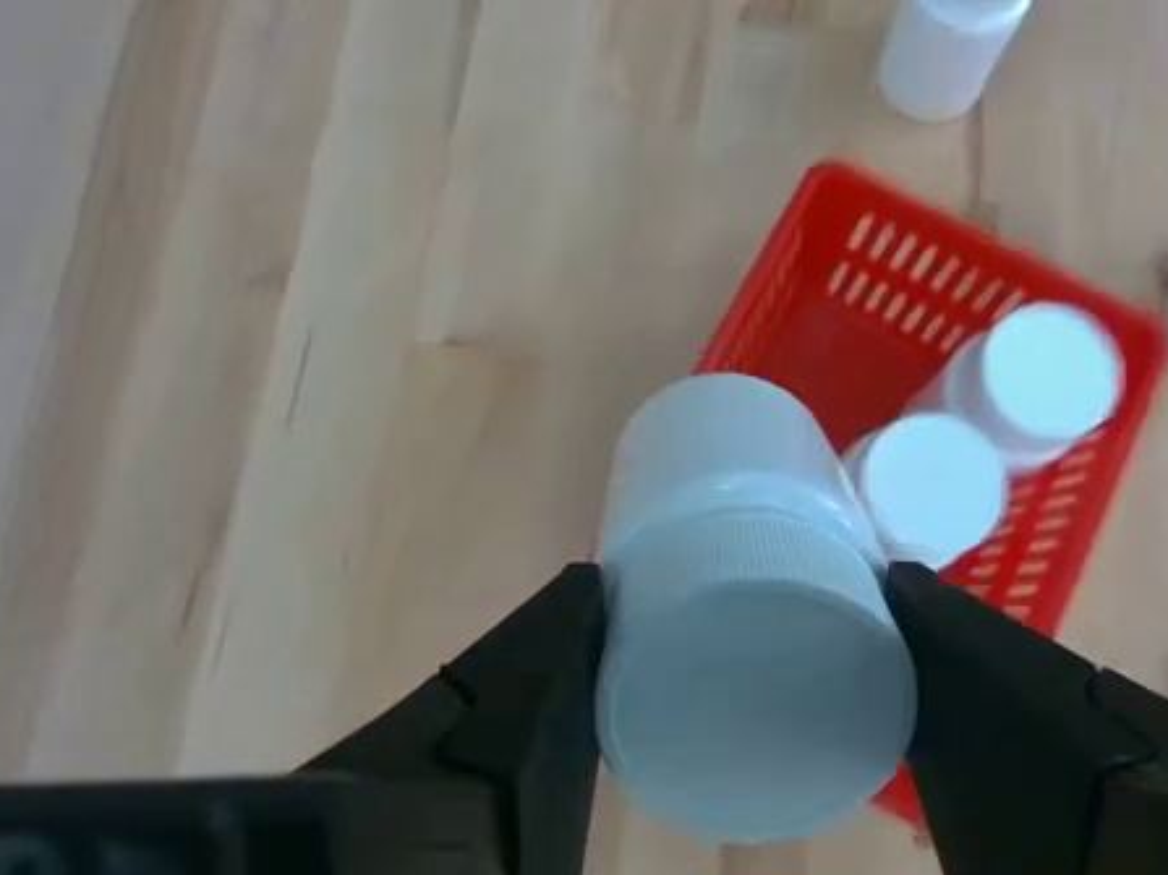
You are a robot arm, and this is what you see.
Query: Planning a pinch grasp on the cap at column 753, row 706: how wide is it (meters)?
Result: It measures about 0.032 meters.
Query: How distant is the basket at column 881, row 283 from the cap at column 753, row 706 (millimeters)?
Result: Straight line: 206 millimeters.
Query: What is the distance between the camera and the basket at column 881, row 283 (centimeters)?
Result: Its depth is about 26.9 centimeters.
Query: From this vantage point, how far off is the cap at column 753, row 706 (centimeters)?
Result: Depth: 8.9 centimeters.
